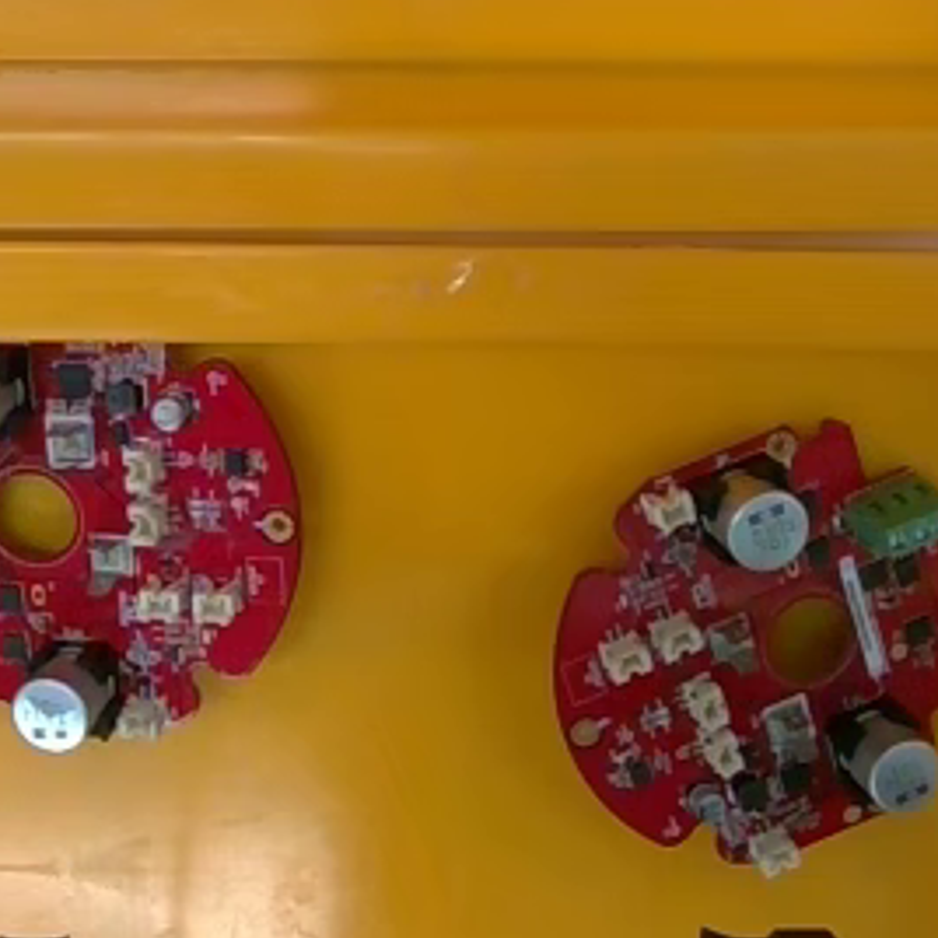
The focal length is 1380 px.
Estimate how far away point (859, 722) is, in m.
0.28
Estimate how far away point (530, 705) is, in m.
0.29
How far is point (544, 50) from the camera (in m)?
0.26
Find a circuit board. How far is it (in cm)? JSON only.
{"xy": [673, 687], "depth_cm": 27.6}
